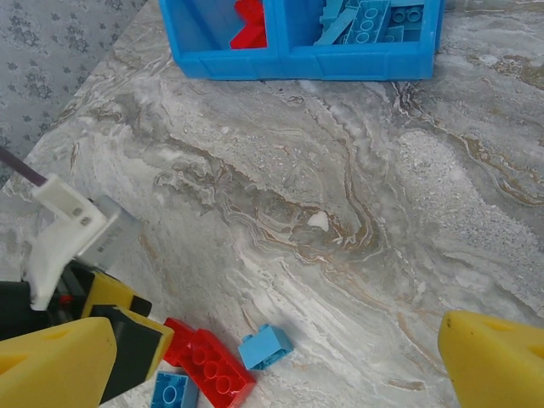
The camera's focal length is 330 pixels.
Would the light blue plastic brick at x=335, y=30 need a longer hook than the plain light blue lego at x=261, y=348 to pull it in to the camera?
yes
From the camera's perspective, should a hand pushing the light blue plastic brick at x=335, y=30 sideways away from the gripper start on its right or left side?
left
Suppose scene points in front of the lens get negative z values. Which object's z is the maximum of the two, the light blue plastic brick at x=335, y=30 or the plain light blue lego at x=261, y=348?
the plain light blue lego
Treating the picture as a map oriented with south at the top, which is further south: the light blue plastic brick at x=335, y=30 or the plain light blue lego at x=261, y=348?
the light blue plastic brick
